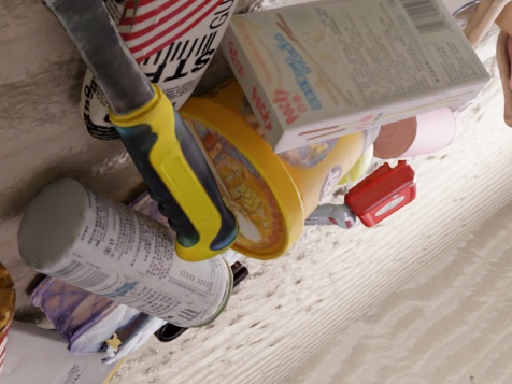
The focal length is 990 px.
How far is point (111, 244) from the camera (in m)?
0.602
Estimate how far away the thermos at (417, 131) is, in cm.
103.9
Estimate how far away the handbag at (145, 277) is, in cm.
76.4
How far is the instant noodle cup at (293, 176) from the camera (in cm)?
65.5
